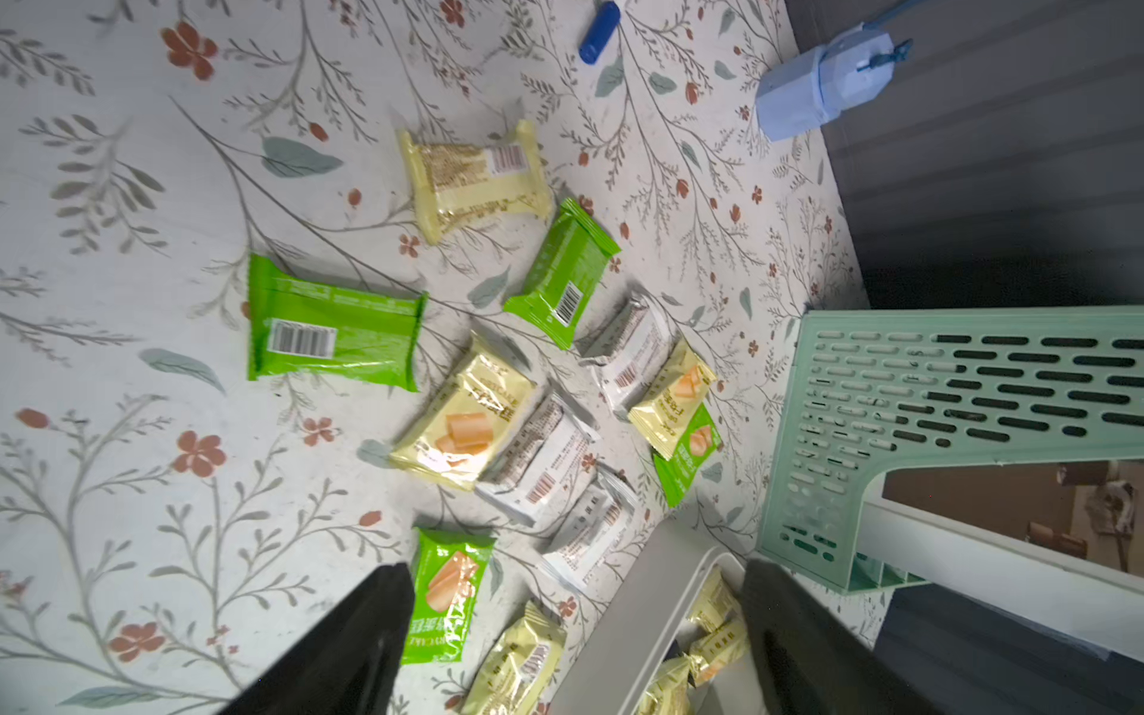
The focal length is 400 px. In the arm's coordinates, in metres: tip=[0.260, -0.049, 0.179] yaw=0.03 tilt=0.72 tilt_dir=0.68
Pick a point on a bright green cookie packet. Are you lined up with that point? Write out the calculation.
Bright green cookie packet: pixel (700, 440)
Where the gripper would land if it went straight down: (409, 440)
Gap right in the image ≈ 0.244 m
Gap up in the image ≈ -0.034 m
Image right, in the arm's axes = (cos(yaw), sin(yaw)) = (cos(0.03), sin(0.03)) = (1.000, 0.030)
Image up, in the arm's axes = (-sin(yaw), cos(yaw)) = (-0.030, 1.000)
Move = gap right × image right + gap up × image up = 0.244 × (1.000, 0.030) + (-0.034) × (-0.030, 1.000) = (0.245, -0.027) m
Target = tip + move = (0.260, -0.049) + (0.245, -0.027) = (0.505, -0.076) m
Length of the move = √(0.245² + (-0.027)²) = 0.246 m
Lined up (within 0.02 m)? 0.246 ≥ 0.02, so no
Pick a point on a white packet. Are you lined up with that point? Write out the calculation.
White packet: pixel (601, 515)
Where the gripper would land if it went straight down: (409, 440)
Gap right in the image ≈ 0.130 m
Gap up in the image ≈ -0.069 m
Image right, in the arm's axes = (cos(yaw), sin(yaw)) = (cos(0.03), sin(0.03)) = (1.000, 0.030)
Image up, in the arm's axes = (-sin(yaw), cos(yaw)) = (-0.030, 1.000)
Move = gap right × image right + gap up × image up = 0.130 × (1.000, 0.030) + (-0.069) × (-0.030, 1.000) = (0.132, -0.065) m
Target = tip + move = (0.260, -0.049) + (0.132, -0.065) = (0.392, -0.114) m
Length of the move = √(0.132² + (-0.065)²) = 0.147 m
Lined up (within 0.02 m)? 0.147 ≥ 0.02, so no
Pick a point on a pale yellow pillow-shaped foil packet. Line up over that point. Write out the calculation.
Pale yellow pillow-shaped foil packet: pixel (471, 182)
Where the gripper would land if it went straight down: (409, 440)
Gap right in the image ≈ 0.033 m
Gap up in the image ≈ 0.133 m
Image right, in the arm's axes = (cos(yaw), sin(yaw)) = (cos(0.03), sin(0.03)) = (1.000, 0.030)
Image up, in the arm's axes = (-sin(yaw), cos(yaw)) = (-0.030, 1.000)
Move = gap right × image right + gap up × image up = 0.033 × (1.000, 0.030) + 0.133 × (-0.030, 1.000) = (0.029, 0.134) m
Target = tip + move = (0.260, -0.049) + (0.029, 0.134) = (0.289, 0.085) m
Length of the move = √(0.029² + 0.134²) = 0.137 m
Lined up to begin with (within 0.02 m)? 0.137 ≥ 0.02, so no
